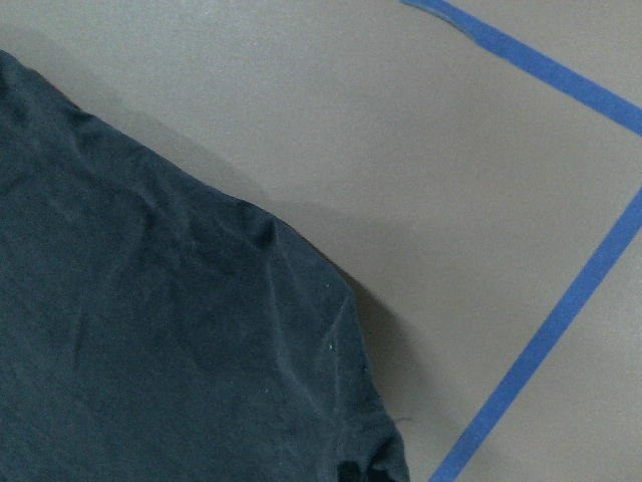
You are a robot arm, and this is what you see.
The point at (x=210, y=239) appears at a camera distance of 25 cm.
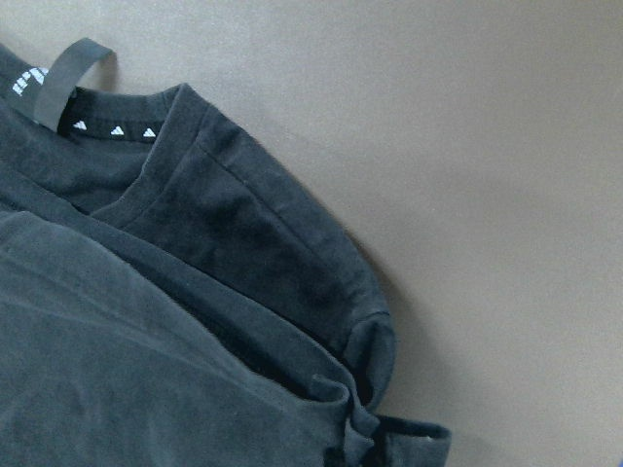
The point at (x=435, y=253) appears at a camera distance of 21 cm.
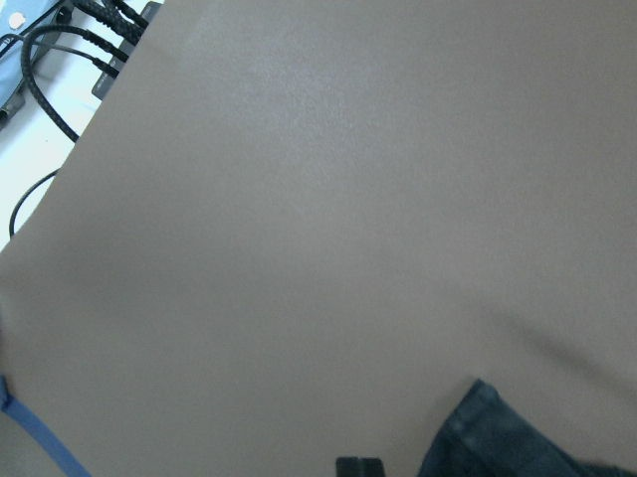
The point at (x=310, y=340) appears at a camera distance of 21 cm.
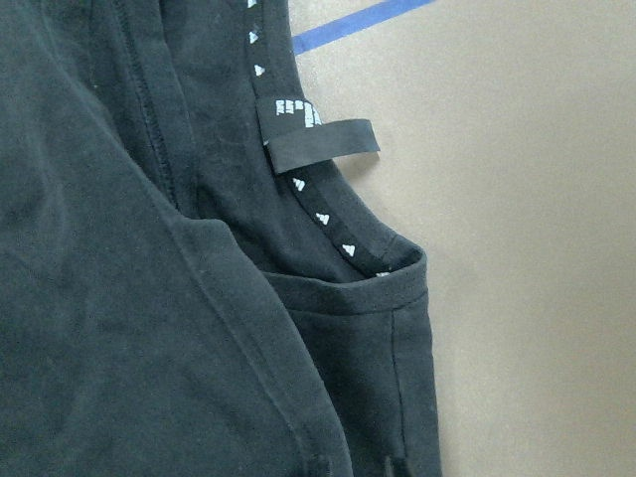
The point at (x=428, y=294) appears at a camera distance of 20 cm.
